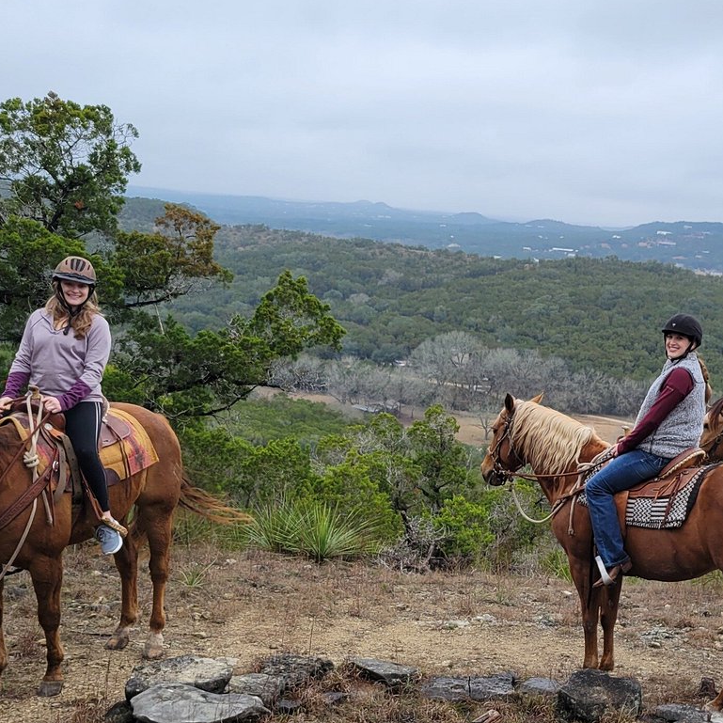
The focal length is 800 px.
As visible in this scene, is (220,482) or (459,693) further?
(220,482)

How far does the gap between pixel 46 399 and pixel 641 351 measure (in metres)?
45.8

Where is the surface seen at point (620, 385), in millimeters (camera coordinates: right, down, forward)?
(13093, 1265, 40233)

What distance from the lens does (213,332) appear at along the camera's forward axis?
13050 millimetres

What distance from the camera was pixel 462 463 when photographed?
45.2 feet

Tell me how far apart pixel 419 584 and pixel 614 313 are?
5124cm

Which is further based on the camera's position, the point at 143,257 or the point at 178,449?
the point at 143,257

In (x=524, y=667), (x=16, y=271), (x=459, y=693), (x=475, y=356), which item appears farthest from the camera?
(x=475, y=356)

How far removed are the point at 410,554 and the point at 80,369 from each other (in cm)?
632

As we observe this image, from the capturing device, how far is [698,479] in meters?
5.19

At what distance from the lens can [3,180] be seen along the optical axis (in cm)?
1237

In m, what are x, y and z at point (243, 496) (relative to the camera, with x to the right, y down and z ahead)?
(-1.92, 2.21, 12.97)

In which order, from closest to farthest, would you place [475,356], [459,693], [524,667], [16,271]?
1. [459,693]
2. [524,667]
3. [16,271]
4. [475,356]

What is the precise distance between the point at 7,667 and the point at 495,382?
39694mm

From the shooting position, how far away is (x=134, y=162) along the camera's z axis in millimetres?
12773

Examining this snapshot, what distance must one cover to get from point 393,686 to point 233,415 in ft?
36.8

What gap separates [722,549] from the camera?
4.95m

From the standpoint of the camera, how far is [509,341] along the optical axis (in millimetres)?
52884

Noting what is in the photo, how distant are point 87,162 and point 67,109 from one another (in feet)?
2.56

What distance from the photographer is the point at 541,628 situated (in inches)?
293

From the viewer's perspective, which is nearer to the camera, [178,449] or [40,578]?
[40,578]

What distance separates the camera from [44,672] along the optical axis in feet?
19.0

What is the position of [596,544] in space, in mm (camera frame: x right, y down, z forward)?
(1636, 1278, 5480)
